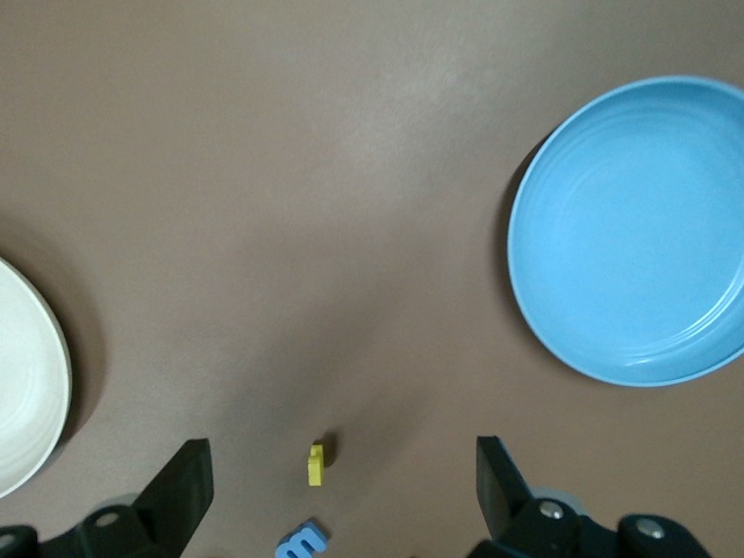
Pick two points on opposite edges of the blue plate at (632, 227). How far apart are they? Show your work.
Real size ≈ 19.2 cm
Opposite edges: (625, 85), (625, 385)
Size in the image = 385 - 85 = 300 px
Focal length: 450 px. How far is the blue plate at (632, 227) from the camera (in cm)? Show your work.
Depth = focal length * real size / size in the image = 450 * 19.2 / 300 = 28.8 cm
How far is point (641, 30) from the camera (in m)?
0.29
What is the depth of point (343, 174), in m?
0.30
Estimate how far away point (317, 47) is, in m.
0.29
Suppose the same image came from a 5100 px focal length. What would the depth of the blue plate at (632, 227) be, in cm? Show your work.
Depth = focal length * real size / size in the image = 5100 * 19.2 / 300 = 326.4 cm
